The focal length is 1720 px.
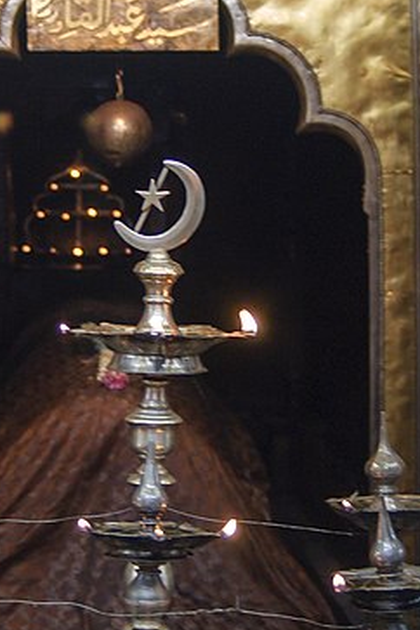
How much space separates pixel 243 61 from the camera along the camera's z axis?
8872 millimetres

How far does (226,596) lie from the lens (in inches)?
247

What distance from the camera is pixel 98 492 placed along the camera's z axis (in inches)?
255

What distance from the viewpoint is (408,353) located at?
6.14 meters

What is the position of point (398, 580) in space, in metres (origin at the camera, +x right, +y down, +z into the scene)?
(0.42, 0.59, 3.92)

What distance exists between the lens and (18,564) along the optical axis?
20.6 feet

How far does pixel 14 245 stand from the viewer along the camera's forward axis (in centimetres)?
907

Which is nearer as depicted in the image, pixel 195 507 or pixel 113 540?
pixel 113 540

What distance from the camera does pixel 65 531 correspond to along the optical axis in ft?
20.9

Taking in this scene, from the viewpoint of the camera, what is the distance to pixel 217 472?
21.6 ft

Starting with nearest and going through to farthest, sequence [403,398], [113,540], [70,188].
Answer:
[113,540] → [403,398] → [70,188]

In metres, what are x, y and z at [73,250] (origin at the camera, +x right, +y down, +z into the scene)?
(-0.71, -0.33, 8.90)

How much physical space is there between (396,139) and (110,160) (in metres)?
1.80

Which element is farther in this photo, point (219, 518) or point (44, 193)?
point (44, 193)

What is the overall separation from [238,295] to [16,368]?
5.83ft

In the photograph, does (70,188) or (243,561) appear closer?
(243,561)

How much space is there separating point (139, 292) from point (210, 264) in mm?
459

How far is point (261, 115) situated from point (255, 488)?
2728mm

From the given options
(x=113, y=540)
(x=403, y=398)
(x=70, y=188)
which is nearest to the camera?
(x=113, y=540)

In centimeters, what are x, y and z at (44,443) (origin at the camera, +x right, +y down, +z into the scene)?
(-63, 49, 657)

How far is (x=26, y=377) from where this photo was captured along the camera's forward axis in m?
7.54

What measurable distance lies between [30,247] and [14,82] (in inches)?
34.5

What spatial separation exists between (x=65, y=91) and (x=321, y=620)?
3.58 meters
